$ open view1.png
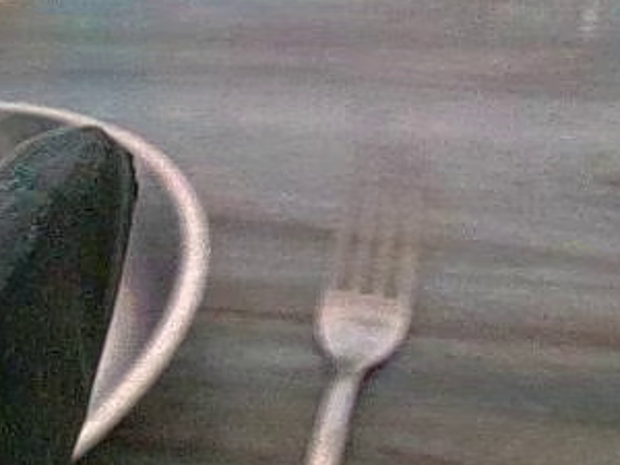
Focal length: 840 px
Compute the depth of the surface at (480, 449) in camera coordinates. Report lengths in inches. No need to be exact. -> 7
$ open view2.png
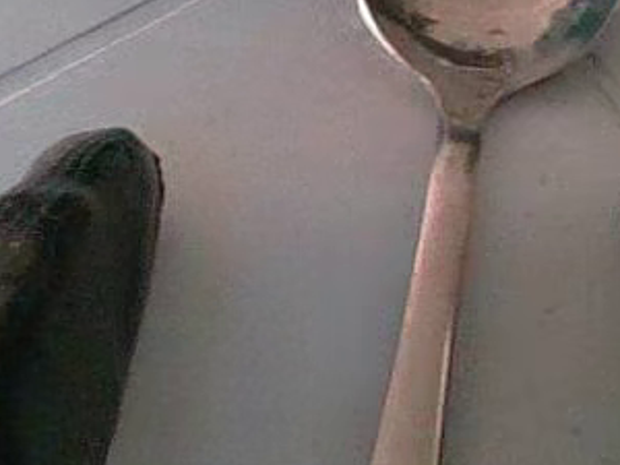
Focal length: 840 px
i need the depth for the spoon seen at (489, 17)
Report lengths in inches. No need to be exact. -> 4
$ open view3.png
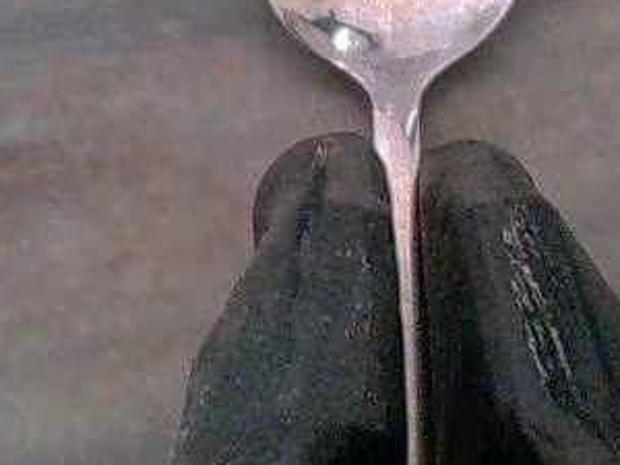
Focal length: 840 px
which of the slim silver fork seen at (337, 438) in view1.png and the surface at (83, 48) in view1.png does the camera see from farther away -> surface at (83, 48) in view1.png
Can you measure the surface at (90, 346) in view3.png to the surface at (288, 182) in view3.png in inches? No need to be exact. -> 1
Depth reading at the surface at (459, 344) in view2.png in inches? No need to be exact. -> 4
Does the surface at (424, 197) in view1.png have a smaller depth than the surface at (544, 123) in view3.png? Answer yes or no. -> no
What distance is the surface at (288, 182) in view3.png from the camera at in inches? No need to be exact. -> 4
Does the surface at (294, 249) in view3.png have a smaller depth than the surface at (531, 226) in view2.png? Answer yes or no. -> yes
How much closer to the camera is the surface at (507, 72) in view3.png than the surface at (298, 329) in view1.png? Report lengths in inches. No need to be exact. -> 4
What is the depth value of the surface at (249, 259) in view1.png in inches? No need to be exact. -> 9
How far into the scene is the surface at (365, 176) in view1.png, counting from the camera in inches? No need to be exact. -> 11
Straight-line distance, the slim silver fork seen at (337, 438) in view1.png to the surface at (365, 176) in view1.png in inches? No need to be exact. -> 4
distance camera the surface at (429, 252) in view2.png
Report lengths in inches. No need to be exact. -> 4
